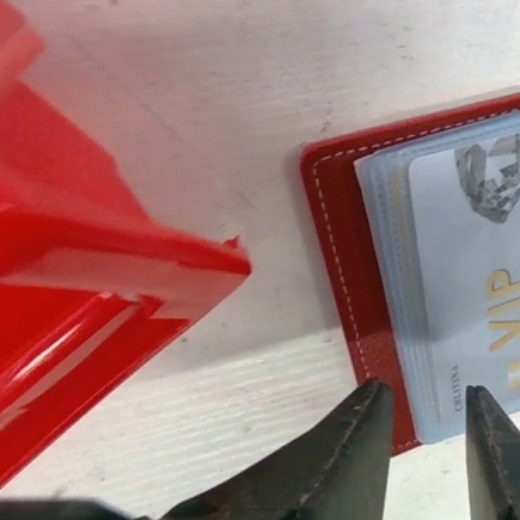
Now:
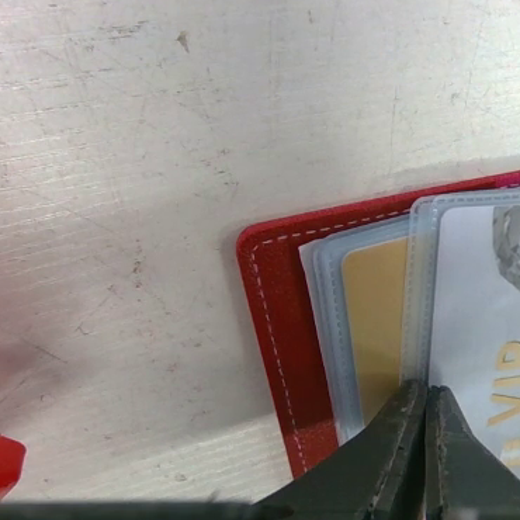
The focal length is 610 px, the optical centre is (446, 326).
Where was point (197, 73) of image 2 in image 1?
out of view
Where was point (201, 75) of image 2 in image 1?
out of view
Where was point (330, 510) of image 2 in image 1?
on the gripper
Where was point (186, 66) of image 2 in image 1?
out of view
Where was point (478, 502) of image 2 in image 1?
on the gripper
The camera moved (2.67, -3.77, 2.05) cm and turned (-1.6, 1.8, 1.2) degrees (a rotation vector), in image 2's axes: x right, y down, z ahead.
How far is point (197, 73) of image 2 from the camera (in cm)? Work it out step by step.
Match in image 1: out of view, so can't triangulate
Depth ≈ 10.3 cm
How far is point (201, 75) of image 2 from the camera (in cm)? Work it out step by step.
Match in image 1: out of view, so can't triangulate
Depth ≈ 10.4 cm
